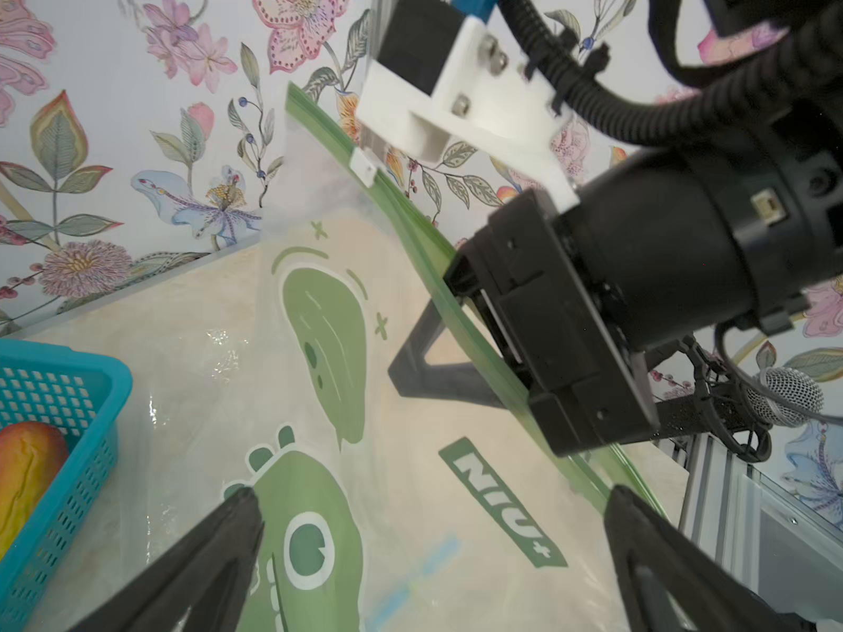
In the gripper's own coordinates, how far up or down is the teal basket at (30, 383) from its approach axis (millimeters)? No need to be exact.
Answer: Go 106 mm down.
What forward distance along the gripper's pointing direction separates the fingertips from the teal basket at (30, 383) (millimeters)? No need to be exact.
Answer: Still 186 mm.
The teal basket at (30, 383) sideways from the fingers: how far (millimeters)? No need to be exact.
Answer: Maybe 353 mm to the left.
